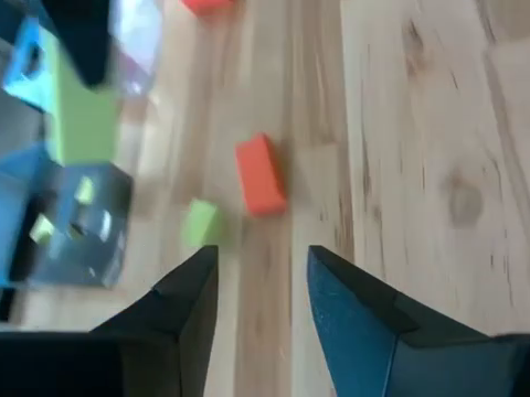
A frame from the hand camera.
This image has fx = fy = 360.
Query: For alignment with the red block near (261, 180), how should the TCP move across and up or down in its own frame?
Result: right 0.9 centimeters, down 2.4 centimeters
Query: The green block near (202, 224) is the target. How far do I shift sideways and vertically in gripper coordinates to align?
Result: left 3.8 centimeters, down 6.2 centimeters
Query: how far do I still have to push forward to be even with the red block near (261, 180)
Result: 17.1 centimeters
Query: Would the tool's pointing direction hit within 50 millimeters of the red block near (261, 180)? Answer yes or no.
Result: yes
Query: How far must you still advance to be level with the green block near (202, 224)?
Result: 17.2 centimeters
